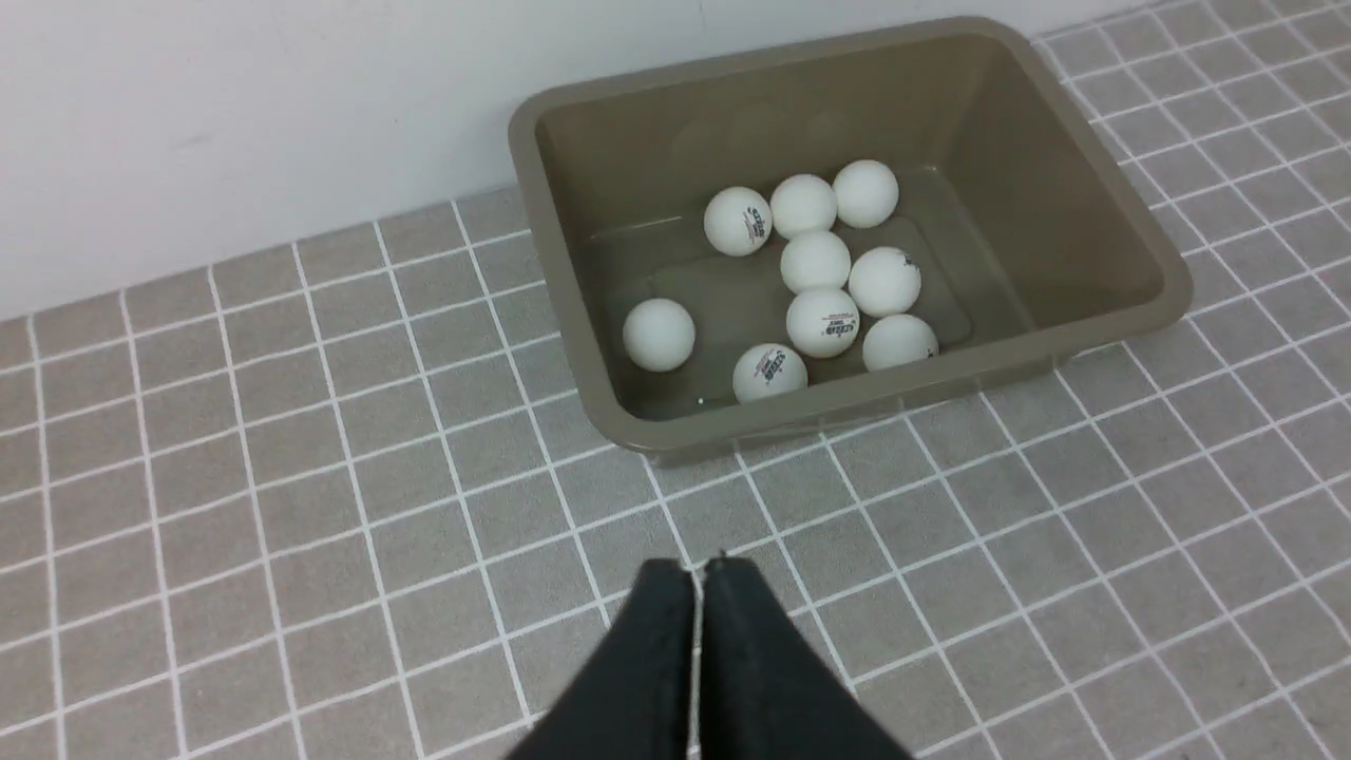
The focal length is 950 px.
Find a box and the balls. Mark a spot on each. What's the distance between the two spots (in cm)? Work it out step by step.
Box: at (1098, 201), depth ≈ 51.1 cm
Balls: at (816, 261), depth ≈ 53.9 cm
Gap across the image ≈ 14.8 cm
Depth gap = 53.9 − 51.1 = 2.8 cm
Total distance = √(gap across the image² + depth gap²) = √(14.8² + 2.8²) = 15.1 cm
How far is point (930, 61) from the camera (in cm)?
57.2
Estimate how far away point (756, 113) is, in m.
0.56
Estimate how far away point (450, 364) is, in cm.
53.0
